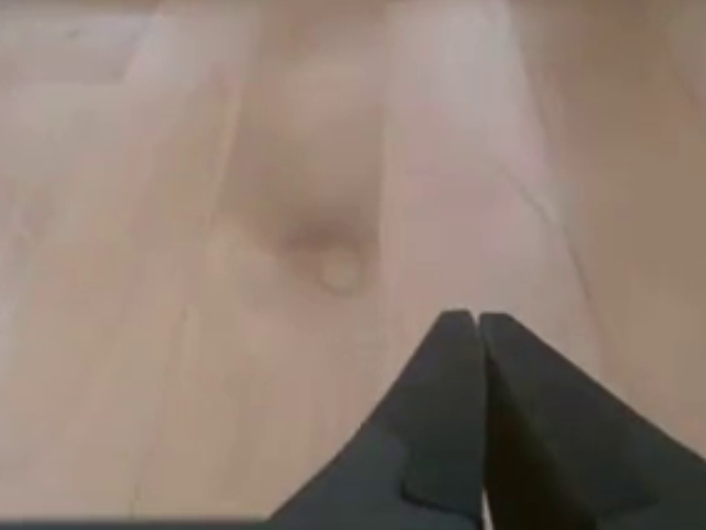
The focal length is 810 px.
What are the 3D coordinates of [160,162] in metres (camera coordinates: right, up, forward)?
(-0.057, 0.030, 0.242)

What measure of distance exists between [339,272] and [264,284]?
18 millimetres

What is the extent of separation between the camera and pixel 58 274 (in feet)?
0.69

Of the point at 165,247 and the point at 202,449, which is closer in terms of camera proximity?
the point at 202,449

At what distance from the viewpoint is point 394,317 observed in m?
0.19

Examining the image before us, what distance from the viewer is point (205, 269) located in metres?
0.20

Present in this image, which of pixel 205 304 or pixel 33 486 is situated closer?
pixel 33 486

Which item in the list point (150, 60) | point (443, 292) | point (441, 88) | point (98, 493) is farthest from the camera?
point (150, 60)

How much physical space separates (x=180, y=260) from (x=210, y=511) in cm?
7.4

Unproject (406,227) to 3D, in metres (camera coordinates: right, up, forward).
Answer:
(0.014, 0.010, 0.209)

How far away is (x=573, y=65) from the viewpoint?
0.26 meters

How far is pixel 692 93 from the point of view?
0.24 meters

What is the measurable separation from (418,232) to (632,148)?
0.227ft

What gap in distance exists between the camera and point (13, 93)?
0.931 feet

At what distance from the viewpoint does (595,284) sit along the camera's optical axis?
0.19 meters

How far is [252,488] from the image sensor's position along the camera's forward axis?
0.515 feet

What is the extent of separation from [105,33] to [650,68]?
20.0cm

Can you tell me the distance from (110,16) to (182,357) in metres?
0.19

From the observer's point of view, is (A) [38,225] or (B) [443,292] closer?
(B) [443,292]

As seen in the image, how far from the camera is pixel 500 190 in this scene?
216mm

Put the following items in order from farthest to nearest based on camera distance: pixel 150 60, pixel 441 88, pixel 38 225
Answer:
pixel 150 60
pixel 441 88
pixel 38 225

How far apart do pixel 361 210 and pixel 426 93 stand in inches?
2.41

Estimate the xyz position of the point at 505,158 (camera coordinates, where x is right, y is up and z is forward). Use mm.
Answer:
(43, 30, 226)
